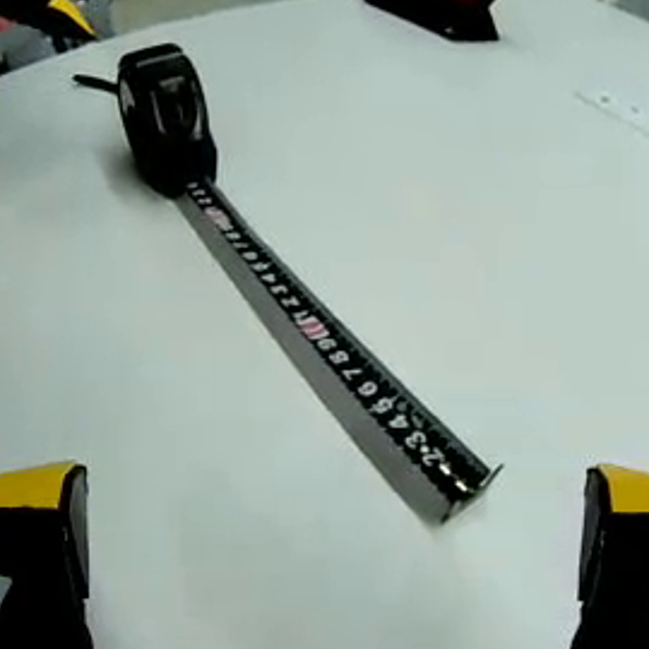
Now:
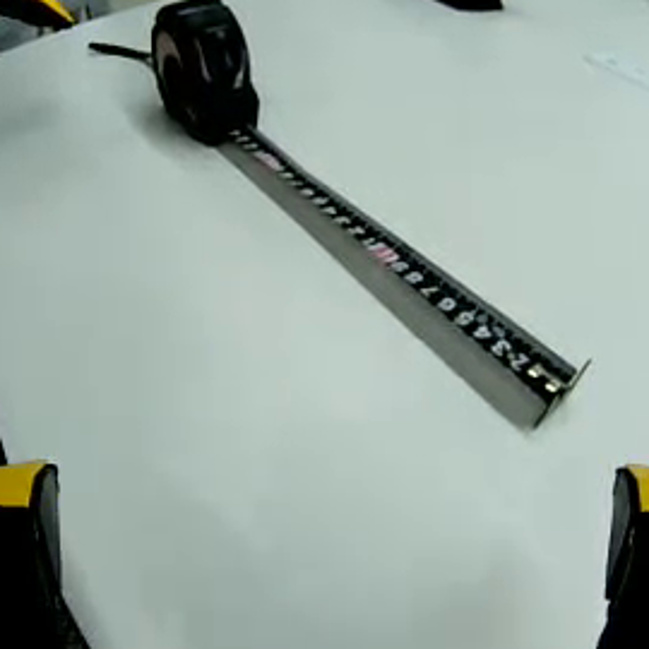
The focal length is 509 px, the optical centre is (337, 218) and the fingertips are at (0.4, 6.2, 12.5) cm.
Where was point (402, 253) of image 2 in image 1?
[332, 329]
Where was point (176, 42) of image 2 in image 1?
[134, 92]
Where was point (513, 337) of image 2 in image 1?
[430, 429]
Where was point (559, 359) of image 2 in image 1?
[474, 457]
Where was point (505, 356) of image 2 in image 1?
[419, 450]
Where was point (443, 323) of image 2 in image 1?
[360, 410]
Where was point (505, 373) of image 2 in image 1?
[415, 469]
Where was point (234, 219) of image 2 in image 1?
[180, 276]
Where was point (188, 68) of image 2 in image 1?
[145, 120]
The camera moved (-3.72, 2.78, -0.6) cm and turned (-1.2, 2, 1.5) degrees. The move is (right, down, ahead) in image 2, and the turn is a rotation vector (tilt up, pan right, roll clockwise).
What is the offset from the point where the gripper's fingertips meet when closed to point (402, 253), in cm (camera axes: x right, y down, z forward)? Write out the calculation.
In image 1: (332, 329)
Lens distortion: small
Without the rotation = (332, 329) rotated by (1.2, -2, -1.5) degrees = (317, 318)
Parallax in x = 317 - 402 = -85 px
Pixels from centre = 317 - 337 = -20 px
Depth = (focal length * move right - pixels from centre * move ahead) / parallax = (509 * (-3.72) - (-20) * (-0.6)) / (-85) = (-1893.48 - 12) / (-85) = -1905.48 / (-85) = 22.4 cm
Right of the camera = (x - centre x) * depth / focal length = (402 - 337) * 22.4 / 509 = 2.9 cm
Down from the camera = (y - centre y) * depth / focal length = (253 - 218) * 22.4 / 509 = 1.5 cm
From the fingertips = (right, down, depth) - fingertips = (2.9, 1.5, 22.4) - (0.4, 6.2, 12.5) = (2.5, -4.7, 9.9) cm
Between the fingers? no
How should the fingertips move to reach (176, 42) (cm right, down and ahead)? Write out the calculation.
In image 1: (134, 92)
Lens distortion: large, but it has little effect on this depth
Without the rotation = (134, 92) rotated by (1.2, -2, -1.5) degrees = (108, 84)
Parallax in x = 108 - 176 = -68 px
Pixels from centre = 108 - 337 = -229 px
Depth = (focal length * move right - pixels from centre * move ahead) / parallax = (509 * (-3.72) - (-229) * (-0.6)) / (-68) = (-1893.48 - 137.4) / (-68) = -2030.88 / (-68) = 29.9 cm
Right of the camera ≈ -10.2 cm
Down from the camera ≈ -11.2 cm
From the fingertips = (right, down, depth) - fingertips = (-10.2, -11.2, 29.9) - (0.4, 6.2, 12.5) = (-10.6, -17.4, 17.4) cm
Between the fingers? no
